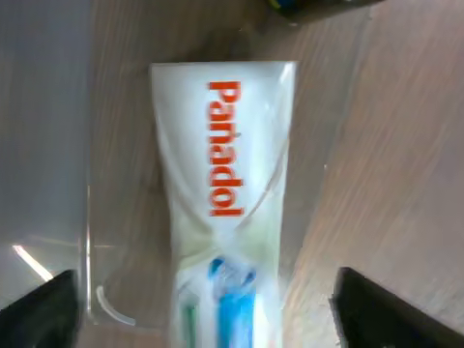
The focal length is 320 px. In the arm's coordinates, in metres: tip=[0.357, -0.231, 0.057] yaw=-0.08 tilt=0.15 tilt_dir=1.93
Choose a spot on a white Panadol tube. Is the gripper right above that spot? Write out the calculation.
White Panadol tube: at (223, 101)
Going straight down, the gripper lands at: (213, 236)
Gap right in the picture ≈ 0.003 m
Gap up in the picture ≈ 0.052 m
Picture right, in the arm's axes = (cos(yaw), sin(yaw)) = (cos(-0.08), sin(-0.08)) = (0.997, -0.080)
Picture up, in the arm's axes = (-sin(yaw), cos(yaw)) = (0.080, 0.997)
Move = gap right × picture right + gap up × picture up = 0.003 × (0.997, -0.080) + 0.052 × (0.080, 0.997) = (0.007, 0.052) m
New position = tip + move = (0.357, -0.231) + (0.007, 0.052) = (0.364, -0.179) m
Length of the move = √(0.007² + 0.052²) = 0.052 m
Lined up (within 0.02 m)? 0.052 ≥ 0.02, so no
